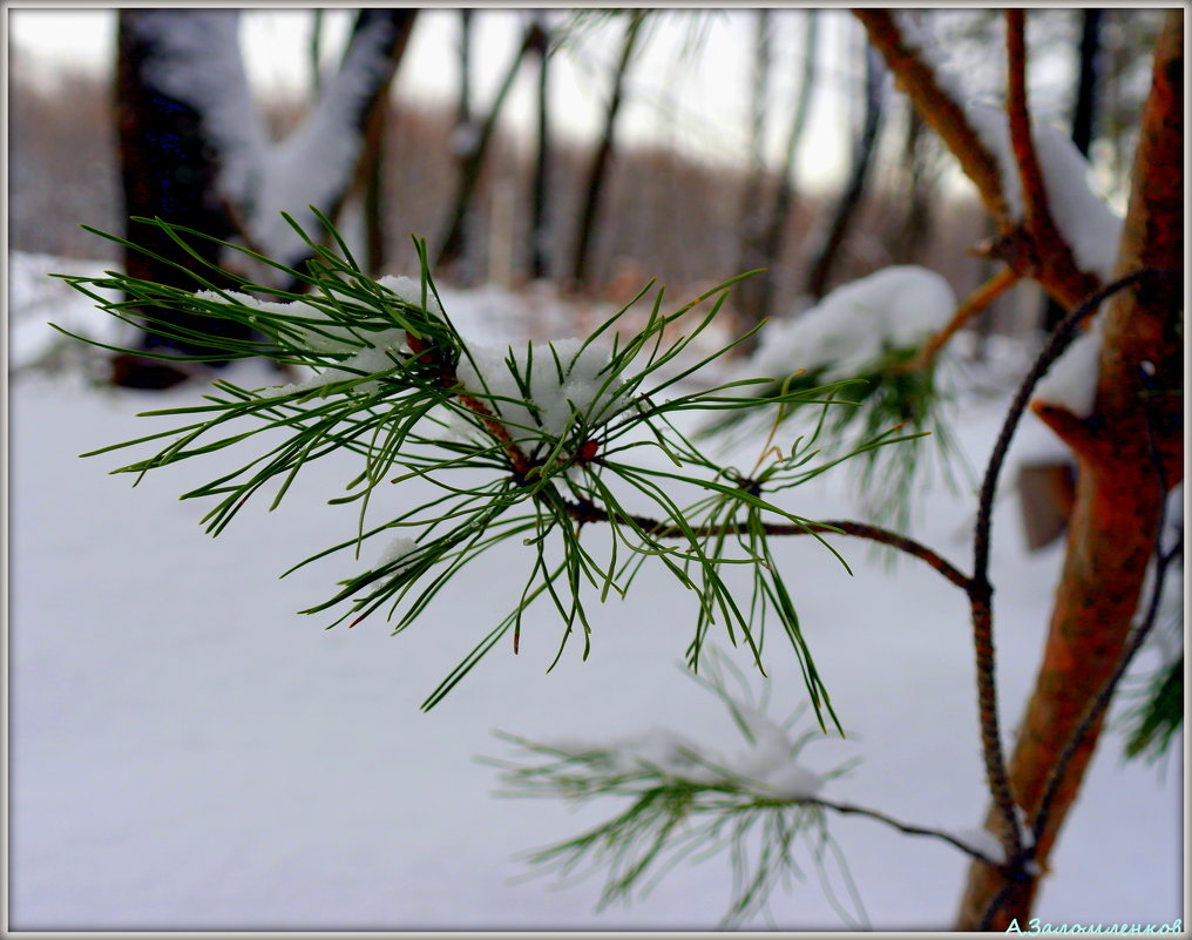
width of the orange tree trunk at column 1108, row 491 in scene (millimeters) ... 33
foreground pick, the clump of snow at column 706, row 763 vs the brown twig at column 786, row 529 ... brown twig
